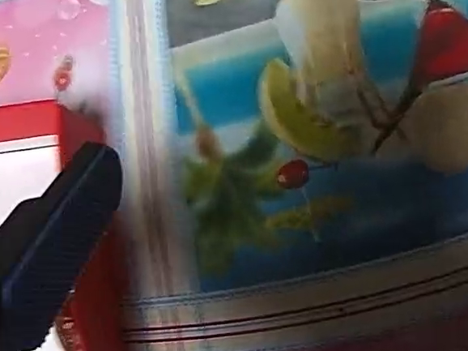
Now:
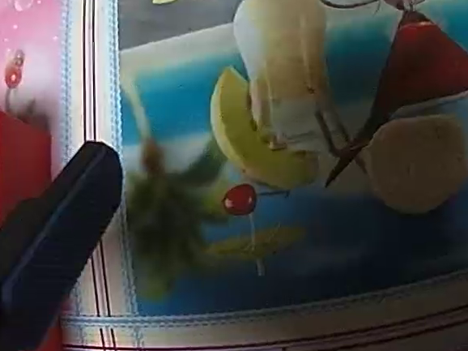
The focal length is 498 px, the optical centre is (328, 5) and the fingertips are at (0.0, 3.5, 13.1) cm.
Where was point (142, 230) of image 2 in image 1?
[200, 211]
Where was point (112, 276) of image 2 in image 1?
[173, 257]
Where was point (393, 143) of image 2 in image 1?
[428, 113]
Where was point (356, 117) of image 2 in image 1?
[393, 94]
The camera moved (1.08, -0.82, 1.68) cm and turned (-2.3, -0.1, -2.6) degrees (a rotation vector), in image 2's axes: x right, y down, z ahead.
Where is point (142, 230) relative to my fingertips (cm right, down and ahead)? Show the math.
Same point in image 1: (200, 211)
Lens distortion: too large to triangulate
Depth by eye ≈ 11.8 cm
Right of the camera ≈ -5.0 cm
Down from the camera ≈ 6.1 cm
Offset = (right, down, depth) - fingertips = (-5.0, 6.1, 11.8) - (0.0, 3.5, 13.1) = (-5.0, 2.6, -1.3) cm
Would closing now pinch that exact spot? no
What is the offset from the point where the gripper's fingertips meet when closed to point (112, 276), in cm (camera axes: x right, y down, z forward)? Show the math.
Same point in image 1: (173, 257)
Lens distortion: too large to triangulate
Depth by eye ≈ 11.2 cm
Right of the camera ≈ -5.9 cm
Down from the camera ≈ 7.4 cm
Offset = (right, down, depth) - fingertips = (-5.9, 7.4, 11.2) - (0.0, 3.5, 13.1) = (-5.9, 3.9, -1.9) cm
Would closing now pinch that exact spot? no
